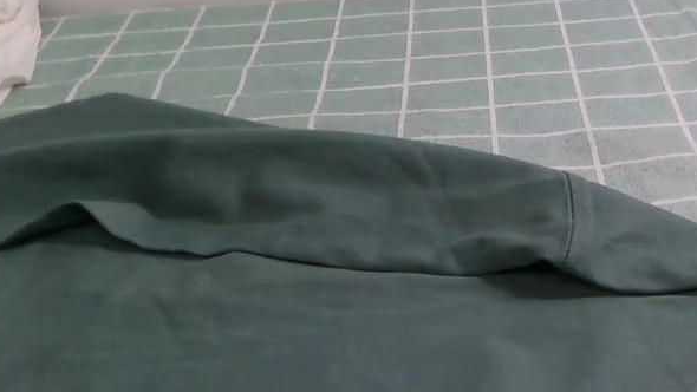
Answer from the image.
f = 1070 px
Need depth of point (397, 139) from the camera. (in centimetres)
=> 50.4 cm
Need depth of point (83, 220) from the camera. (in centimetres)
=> 51.0 cm
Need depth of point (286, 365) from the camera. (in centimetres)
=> 39.8 cm
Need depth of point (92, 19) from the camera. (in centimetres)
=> 78.7 cm
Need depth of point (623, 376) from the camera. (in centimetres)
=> 36.2 cm
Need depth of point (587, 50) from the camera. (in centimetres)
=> 63.3 cm
